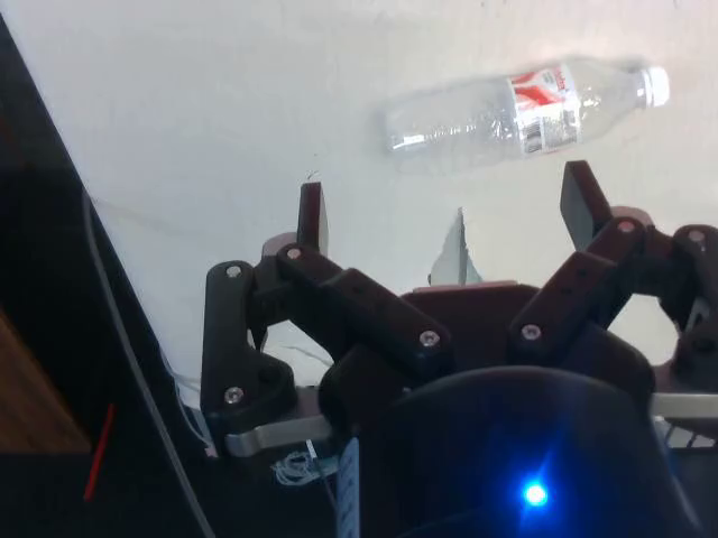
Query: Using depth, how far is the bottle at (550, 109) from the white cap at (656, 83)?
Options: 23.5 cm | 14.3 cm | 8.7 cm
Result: 8.7 cm
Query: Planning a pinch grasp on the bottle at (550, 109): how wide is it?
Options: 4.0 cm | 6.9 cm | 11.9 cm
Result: 6.9 cm
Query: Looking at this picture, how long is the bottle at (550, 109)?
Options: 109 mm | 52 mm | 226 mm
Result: 226 mm
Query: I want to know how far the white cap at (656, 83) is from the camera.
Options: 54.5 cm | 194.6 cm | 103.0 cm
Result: 54.5 cm
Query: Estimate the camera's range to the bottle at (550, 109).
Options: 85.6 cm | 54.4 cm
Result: 54.4 cm
